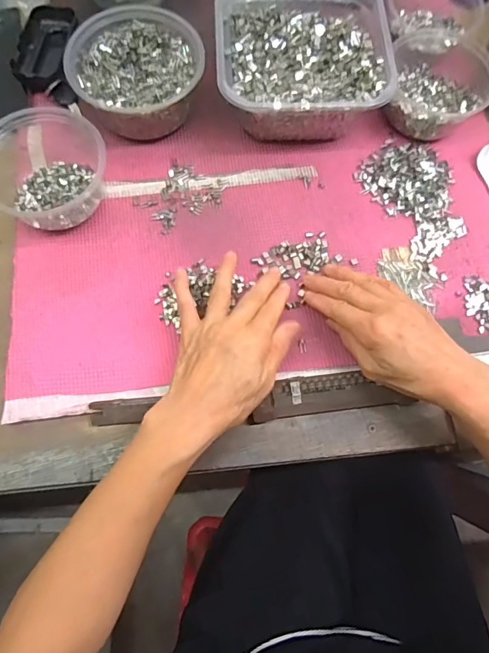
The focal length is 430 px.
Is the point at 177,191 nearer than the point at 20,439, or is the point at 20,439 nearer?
the point at 20,439

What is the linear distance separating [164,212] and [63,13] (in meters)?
0.283

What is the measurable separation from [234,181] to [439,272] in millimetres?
232

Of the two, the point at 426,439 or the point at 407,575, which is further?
the point at 407,575

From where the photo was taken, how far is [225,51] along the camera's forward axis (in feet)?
1.428

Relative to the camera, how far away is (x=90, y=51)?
0.451 m

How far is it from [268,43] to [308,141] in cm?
11.2

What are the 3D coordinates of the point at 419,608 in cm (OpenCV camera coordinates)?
(19.1, 30.8, 47.6)

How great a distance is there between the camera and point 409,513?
53.2 cm

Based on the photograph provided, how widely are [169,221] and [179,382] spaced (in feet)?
0.604

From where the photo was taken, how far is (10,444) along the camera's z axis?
1.259ft

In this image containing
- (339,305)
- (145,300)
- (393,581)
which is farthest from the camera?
(393,581)

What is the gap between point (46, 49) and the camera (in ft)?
1.656

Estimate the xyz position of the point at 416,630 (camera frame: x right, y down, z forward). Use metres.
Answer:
(0.182, 0.322, 0.463)

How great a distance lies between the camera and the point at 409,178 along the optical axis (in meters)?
0.457

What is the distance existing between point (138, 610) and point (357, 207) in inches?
36.97

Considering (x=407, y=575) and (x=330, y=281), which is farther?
(x=407, y=575)

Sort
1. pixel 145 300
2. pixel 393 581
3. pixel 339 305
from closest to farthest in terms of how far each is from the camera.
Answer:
1. pixel 339 305
2. pixel 145 300
3. pixel 393 581

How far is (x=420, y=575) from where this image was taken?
49.6 cm

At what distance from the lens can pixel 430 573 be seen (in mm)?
500

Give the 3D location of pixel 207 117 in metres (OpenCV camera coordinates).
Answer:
(-0.041, -0.231, 0.478)

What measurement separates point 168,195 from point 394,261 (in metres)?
0.242

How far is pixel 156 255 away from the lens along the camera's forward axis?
1.423 feet
